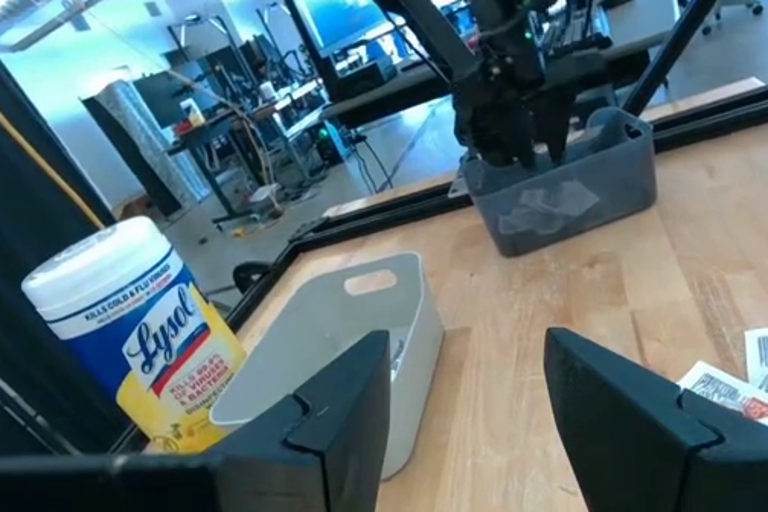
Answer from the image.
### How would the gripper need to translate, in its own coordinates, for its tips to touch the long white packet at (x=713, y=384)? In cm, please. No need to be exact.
17 centimetres right; 12 centimetres down; 16 centimetres forward.

